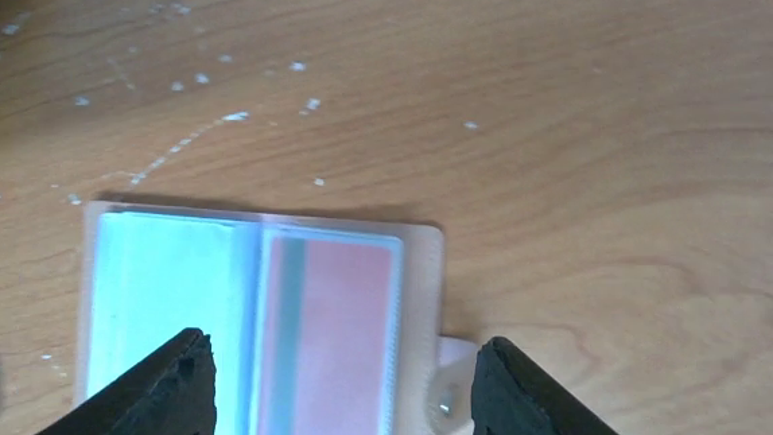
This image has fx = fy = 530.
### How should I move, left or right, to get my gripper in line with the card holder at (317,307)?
Left

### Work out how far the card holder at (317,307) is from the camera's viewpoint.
20.0cm

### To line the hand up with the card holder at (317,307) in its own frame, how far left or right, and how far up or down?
Left: 1.2cm, then down: 6.4cm

